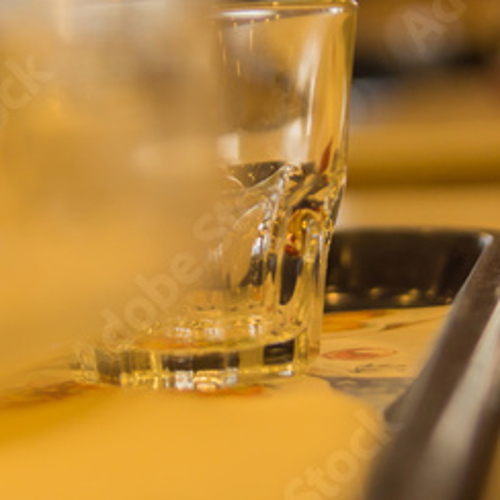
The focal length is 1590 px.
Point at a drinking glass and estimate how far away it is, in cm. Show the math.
Location: (248, 214)
Edges: (187, 386), (330, 1)
Apparent size = sqrt((330 - 187)^2 + (386 - 1)^2) = 411 px
True size: about 9.6 cm
Distance from the camera = focal length * true size / apparent size = 1590 * 9.6 / 411 = 37.1 cm
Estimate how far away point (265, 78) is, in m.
0.37
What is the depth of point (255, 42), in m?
0.36
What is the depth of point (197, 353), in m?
0.36
